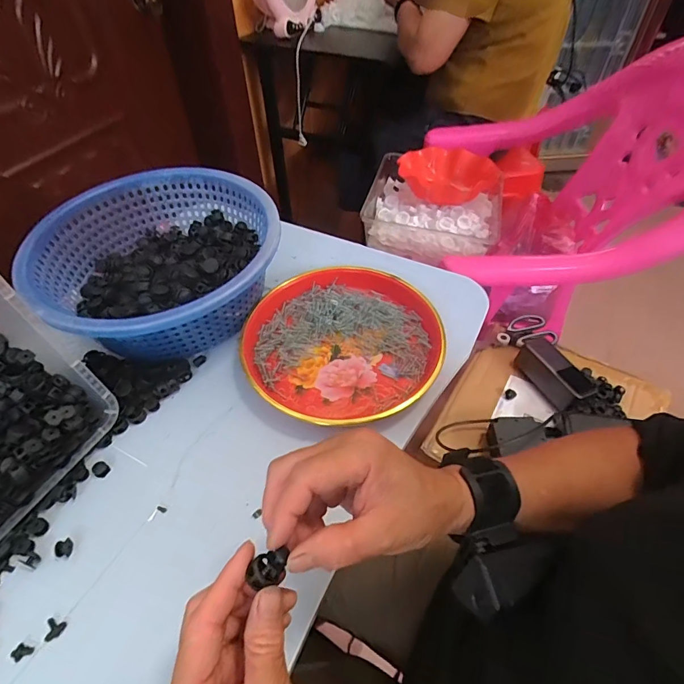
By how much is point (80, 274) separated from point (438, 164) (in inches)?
35.45

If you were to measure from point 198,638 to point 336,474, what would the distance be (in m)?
0.103

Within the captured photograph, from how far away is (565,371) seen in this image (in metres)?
0.726

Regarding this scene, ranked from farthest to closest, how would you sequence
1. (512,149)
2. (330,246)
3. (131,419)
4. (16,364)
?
(512,149)
(330,246)
(131,419)
(16,364)

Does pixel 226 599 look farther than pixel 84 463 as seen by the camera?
No

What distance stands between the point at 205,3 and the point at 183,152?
406 millimetres

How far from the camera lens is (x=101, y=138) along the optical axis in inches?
44.65

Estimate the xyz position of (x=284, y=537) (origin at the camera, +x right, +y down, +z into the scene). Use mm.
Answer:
(-31, 106, 229)

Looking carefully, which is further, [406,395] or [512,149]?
[512,149]

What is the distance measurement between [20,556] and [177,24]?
137.4 cm

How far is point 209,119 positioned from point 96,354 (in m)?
1.180

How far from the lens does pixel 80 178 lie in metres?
1.108

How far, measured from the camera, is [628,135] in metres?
0.944

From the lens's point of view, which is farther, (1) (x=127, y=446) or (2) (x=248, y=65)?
(2) (x=248, y=65)

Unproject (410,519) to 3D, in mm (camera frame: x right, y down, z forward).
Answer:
(38, 98, 234)

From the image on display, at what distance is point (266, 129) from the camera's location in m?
1.421

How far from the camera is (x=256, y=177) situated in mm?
1537

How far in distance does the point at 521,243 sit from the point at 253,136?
982mm

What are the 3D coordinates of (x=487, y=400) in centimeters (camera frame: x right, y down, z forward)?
(26.1, 10.5, 75.8)

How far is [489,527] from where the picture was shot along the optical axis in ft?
0.898

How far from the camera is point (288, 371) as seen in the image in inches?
18.45

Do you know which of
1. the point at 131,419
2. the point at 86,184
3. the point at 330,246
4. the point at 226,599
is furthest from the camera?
the point at 86,184

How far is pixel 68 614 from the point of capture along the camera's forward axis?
12.79 inches
